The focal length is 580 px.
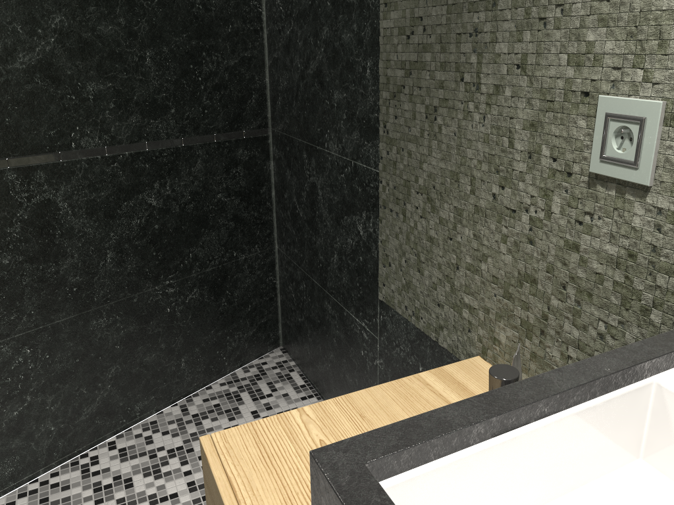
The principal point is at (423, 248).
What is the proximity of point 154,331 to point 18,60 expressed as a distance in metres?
1.04

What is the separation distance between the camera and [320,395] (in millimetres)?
2455

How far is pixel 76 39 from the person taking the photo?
1.78 metres

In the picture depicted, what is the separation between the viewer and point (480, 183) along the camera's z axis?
1.27 m

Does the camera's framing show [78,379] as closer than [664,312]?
No

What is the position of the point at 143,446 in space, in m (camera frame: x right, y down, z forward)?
(-1.03, 0.73, 2.12)

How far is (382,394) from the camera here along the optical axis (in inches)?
47.5

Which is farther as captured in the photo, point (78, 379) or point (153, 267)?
point (153, 267)

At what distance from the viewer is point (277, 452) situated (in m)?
1.02

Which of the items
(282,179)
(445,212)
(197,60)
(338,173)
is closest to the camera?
(445,212)

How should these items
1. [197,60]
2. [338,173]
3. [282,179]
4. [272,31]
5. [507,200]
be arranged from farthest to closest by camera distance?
[282,179]
[272,31]
[197,60]
[338,173]
[507,200]

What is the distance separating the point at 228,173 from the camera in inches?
93.8

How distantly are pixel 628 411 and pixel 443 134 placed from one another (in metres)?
0.83

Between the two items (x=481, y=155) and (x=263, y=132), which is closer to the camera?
(x=481, y=155)

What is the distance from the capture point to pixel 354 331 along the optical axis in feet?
6.67

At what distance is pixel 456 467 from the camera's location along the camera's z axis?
0.59 metres

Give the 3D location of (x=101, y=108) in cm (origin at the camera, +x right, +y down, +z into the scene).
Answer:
(-106, -46, 189)

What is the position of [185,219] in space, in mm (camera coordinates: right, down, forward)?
(-930, -113, 2249)

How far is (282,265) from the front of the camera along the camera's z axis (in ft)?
8.74

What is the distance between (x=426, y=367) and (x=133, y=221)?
4.00 feet

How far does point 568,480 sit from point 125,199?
1.86m

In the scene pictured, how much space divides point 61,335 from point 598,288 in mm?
1786

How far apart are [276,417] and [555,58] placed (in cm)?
86
